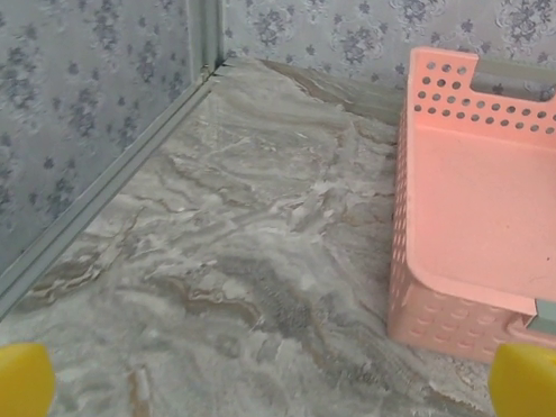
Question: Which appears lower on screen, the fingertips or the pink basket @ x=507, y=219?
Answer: the fingertips

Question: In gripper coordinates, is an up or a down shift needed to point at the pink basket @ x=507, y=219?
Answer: down

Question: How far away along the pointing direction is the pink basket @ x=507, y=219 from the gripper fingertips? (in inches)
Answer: 10.6

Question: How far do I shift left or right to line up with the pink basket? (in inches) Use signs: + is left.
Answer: -8.1

